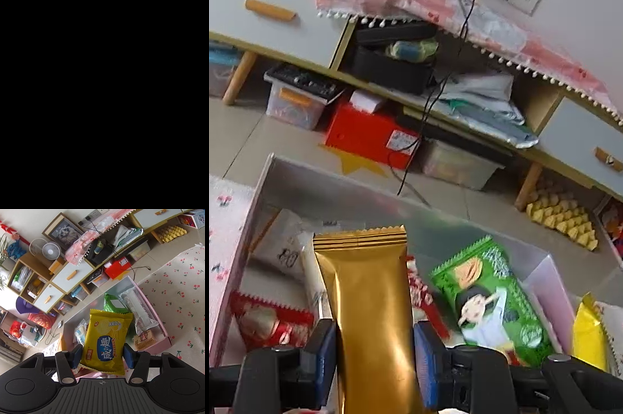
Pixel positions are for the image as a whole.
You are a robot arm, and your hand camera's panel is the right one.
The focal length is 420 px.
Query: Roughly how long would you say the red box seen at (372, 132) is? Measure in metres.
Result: Roughly 0.221 metres
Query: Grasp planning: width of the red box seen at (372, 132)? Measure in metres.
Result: Roughly 0.123 metres
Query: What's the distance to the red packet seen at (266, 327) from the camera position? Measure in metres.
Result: Roughly 0.198 metres
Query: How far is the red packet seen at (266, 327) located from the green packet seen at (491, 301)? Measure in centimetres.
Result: Roughly 14.3 centimetres
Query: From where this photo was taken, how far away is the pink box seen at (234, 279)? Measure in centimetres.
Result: Roughly 19.8 centimetres
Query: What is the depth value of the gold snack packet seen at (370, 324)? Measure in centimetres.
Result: Roughly 14.8 centimetres
